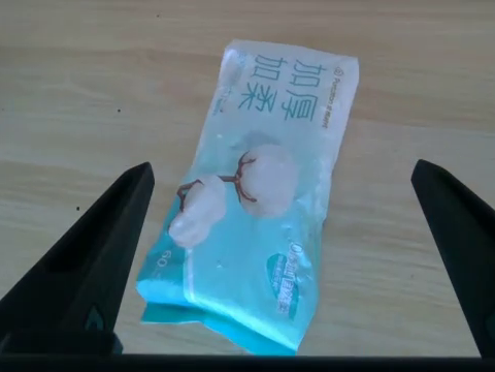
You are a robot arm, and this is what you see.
Verify: width of the bag at x=228, y=275 > 2 inches?
Yes.
What is the longest measurement of the bag at x=228, y=275? (Unit: inches) Reply in plain English.
Somewhere around 8.2 inches.
How far is the bag at x=228, y=275 from where the picture was taken? (Unit: inches) Reply in plain English.
Close to 7.5 inches.
